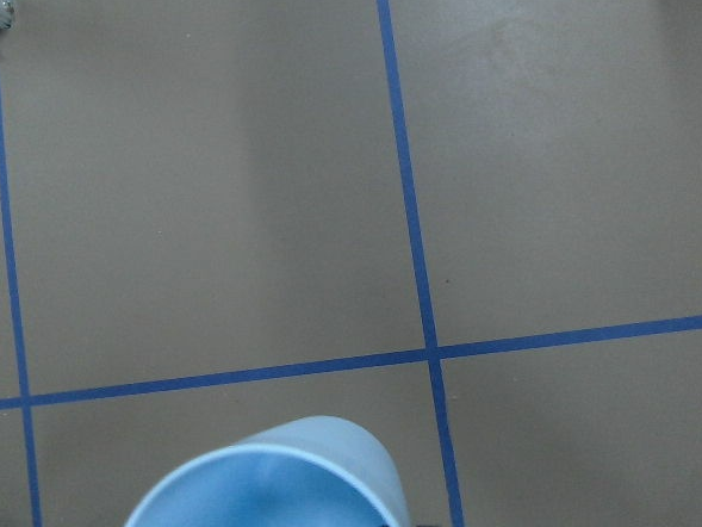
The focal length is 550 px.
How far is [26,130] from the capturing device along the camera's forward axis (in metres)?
0.549

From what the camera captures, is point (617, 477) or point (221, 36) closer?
point (617, 477)

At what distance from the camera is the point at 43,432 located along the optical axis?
1.744ft

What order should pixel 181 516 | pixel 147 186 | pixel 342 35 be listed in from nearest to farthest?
pixel 181 516, pixel 342 35, pixel 147 186

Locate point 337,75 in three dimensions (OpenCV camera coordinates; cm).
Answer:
(-1.1, -16.4, 47.9)

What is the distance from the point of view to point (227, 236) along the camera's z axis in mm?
497

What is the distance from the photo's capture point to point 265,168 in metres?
0.491

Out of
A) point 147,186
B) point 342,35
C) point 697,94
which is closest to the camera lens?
point 697,94

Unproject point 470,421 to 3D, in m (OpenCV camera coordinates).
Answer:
(0.096, 0.127, 0.443)

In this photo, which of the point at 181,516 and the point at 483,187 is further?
the point at 483,187

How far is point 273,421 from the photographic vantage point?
0.482 meters

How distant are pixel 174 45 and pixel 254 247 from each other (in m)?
0.207

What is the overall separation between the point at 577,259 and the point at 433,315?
122 mm

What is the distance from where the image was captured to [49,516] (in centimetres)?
52.6

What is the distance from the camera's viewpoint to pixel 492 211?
44.5cm

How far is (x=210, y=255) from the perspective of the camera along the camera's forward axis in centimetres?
50.0

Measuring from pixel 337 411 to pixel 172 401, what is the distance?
155 millimetres

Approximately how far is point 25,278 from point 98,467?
19.6 centimetres

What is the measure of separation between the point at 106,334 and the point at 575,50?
0.480m

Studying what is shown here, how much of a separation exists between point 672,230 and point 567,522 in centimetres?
23.9

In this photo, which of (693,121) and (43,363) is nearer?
(693,121)

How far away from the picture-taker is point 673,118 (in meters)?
0.416

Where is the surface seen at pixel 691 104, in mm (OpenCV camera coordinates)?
(261, -122, 414)
